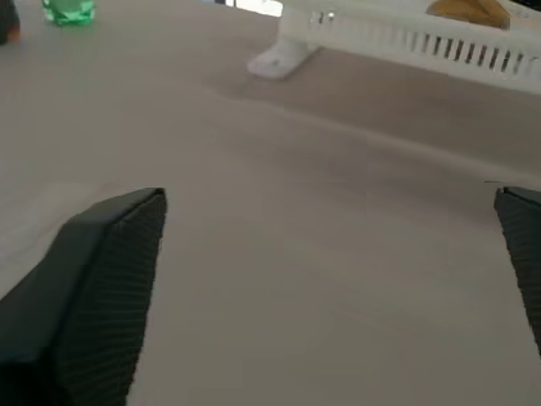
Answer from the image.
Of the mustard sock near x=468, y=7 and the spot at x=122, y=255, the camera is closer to the spot at x=122, y=255.
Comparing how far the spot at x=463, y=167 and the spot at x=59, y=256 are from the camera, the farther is the spot at x=463, y=167.
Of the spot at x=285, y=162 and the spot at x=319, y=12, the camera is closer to the spot at x=285, y=162.
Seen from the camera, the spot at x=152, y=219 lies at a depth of 95 mm.
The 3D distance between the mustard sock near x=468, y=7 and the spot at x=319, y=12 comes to 145 mm.
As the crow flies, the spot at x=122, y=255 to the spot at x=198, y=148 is 289 mm.
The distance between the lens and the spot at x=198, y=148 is 363 mm.
